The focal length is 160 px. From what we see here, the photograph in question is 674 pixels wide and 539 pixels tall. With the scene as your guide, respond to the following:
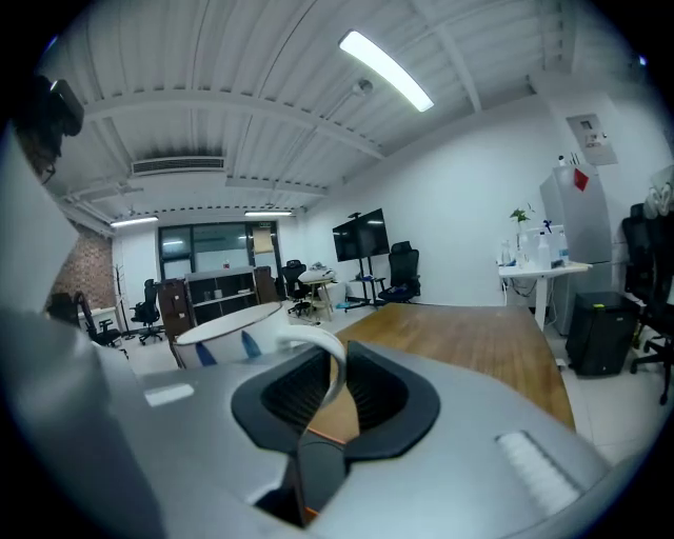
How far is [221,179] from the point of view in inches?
79.54

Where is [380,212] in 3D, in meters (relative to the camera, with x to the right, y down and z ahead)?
(0.597, -0.783, 2.263)

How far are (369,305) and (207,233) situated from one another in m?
4.67

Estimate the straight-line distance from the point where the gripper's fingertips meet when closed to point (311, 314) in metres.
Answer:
3.26

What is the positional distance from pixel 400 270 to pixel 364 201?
155.2 centimetres

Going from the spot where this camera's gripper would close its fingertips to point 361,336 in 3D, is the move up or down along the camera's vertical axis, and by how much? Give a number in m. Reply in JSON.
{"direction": "down", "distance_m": 0.184}

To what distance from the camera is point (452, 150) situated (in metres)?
1.66

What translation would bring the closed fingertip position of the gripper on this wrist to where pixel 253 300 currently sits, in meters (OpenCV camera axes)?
(-1.104, 0.405, 1.745)

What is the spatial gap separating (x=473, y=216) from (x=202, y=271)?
5.86 m

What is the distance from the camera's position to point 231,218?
4013mm

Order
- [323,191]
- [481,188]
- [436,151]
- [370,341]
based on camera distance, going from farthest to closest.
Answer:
[323,191] > [436,151] > [481,188] > [370,341]

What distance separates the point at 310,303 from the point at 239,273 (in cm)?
190.4

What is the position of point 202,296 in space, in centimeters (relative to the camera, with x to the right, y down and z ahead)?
(-152.5, 35.1, 141.8)

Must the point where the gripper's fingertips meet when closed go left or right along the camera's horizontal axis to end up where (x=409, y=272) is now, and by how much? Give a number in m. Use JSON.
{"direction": "right", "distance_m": 1.019}

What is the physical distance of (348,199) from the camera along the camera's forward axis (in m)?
3.34

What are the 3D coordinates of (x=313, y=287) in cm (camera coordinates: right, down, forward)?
(-53.8, 46.0, 309.3)

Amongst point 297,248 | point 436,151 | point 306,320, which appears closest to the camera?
point 436,151

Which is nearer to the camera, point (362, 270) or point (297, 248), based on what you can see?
point (362, 270)

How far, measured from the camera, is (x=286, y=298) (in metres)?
4.65

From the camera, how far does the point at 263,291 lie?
6.006 feet

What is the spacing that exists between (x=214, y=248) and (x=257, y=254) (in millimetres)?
1259

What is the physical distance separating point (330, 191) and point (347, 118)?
6.896 feet

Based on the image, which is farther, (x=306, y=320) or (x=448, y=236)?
(x=306, y=320)

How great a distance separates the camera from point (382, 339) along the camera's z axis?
0.45 metres

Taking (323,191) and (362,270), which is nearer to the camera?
(362,270)

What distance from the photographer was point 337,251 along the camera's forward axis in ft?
10.76

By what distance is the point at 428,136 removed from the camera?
6.128 feet
